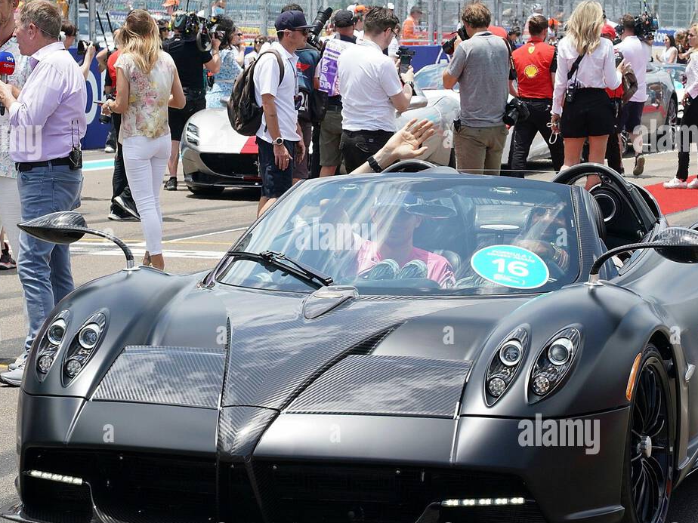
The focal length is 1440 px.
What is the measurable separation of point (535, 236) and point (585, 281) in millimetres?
326

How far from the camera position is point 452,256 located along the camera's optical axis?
17.4ft

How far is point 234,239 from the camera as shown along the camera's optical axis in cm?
1280

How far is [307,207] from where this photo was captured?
5727mm

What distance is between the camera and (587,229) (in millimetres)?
5396

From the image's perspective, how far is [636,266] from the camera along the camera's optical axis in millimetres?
5354

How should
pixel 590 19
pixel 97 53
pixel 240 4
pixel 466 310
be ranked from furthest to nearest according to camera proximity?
1. pixel 240 4
2. pixel 97 53
3. pixel 590 19
4. pixel 466 310

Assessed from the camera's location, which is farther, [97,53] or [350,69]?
[97,53]

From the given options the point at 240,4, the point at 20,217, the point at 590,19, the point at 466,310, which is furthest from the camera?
the point at 240,4

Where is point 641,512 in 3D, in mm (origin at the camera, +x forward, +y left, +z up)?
(4576, -932, -799)

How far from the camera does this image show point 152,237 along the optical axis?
9.59 metres

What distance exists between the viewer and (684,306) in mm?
5127

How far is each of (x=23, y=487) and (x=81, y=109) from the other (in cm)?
330

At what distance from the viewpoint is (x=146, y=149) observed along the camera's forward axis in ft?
31.1

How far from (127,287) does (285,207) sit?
35.4 inches

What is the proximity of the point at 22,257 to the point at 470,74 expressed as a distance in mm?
5686

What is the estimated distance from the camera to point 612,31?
1583 centimetres

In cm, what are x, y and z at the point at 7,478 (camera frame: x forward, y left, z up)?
(561, 134, -85)

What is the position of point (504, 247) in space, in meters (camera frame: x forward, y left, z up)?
(5.33, -0.58, 0.05)

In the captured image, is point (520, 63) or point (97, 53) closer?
point (520, 63)

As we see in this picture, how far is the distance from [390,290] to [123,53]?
501cm

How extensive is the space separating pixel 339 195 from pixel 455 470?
1.93 metres

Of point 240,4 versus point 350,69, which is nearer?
point 350,69
